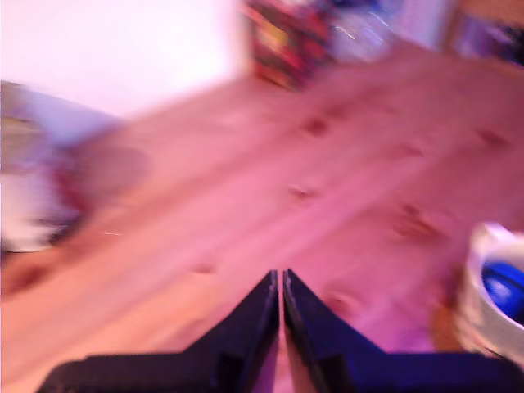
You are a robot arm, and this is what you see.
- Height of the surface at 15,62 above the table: 13.1 centimetres
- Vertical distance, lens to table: 32.2 centimetres
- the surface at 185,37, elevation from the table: 8.7 centimetres
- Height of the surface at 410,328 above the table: 0.0 centimetres
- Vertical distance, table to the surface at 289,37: 7.9 centimetres
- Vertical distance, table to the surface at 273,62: 3.2 centimetres
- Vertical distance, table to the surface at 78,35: 13.7 centimetres
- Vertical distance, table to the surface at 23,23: 17.1 centimetres
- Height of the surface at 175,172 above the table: 0.0 centimetres
